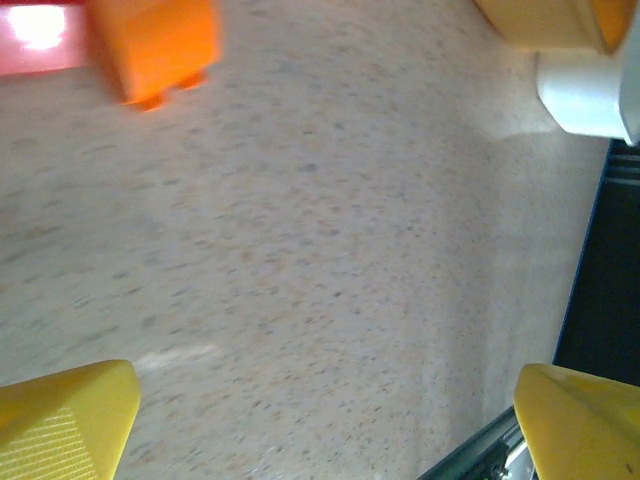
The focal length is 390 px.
**Question:** Looking at the image, is the orange lego near (x=160, y=45) situated on the gripper's left or right?
(a) right
(b) left
**Answer:** (b) left

**Question:** Report the distance the orange lego near (x=160, y=45) lies ahead of the fingertips along the gripper's heading.
(a) 0.049 m
(b) 0.034 m
**Answer:** (a) 0.049 m

**Question:** Work out how the tool tip must move in its own frame to touch the red lego near (x=35, y=28).
(a) right: 0.062 m, up: 0.075 m, forward: 0.025 m
(b) left: 0.062 m, up: 0.075 m, forward: 0.025 m
(c) right: 0.062 m, down: 0.075 m, forward: 0.025 m
(d) left: 0.062 m, down: 0.075 m, forward: 0.025 m
**Answer:** (b) left: 0.062 m, up: 0.075 m, forward: 0.025 m

**Question:** In the gripper's frame of reference, is the orange lego near (x=160, y=45) up or down from the jaws' axis, and how much?
(a) up: 0.072 m
(b) down: 0.072 m
**Answer:** (a) up: 0.072 m

